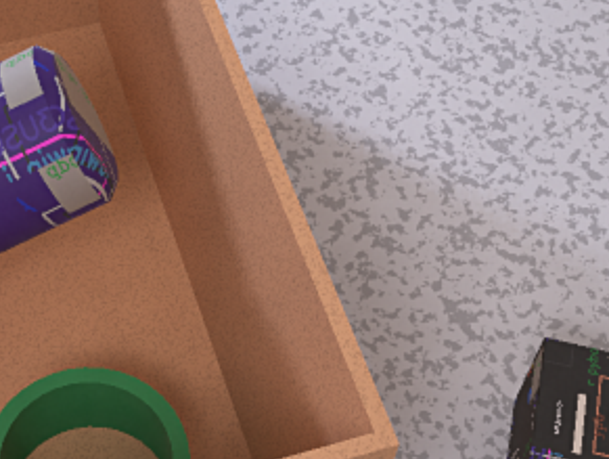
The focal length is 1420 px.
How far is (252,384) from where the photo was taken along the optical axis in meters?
0.63

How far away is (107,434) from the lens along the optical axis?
0.68 metres

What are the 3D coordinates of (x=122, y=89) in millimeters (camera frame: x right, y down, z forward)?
(-102, -78, 786)

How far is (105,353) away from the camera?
0.70 metres

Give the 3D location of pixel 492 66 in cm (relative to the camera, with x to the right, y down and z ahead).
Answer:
(10.8, -9.4, 82.0)

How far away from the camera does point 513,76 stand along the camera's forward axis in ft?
2.68

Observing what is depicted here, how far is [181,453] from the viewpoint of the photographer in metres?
0.62

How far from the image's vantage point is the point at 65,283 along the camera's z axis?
71.7cm

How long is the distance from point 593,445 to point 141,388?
0.650 ft

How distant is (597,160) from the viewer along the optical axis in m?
0.79

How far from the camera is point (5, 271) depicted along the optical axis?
28.26 inches

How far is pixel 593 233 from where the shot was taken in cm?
76.4

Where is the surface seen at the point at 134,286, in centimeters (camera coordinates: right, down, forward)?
(-8.6, 2.9, 72.0)
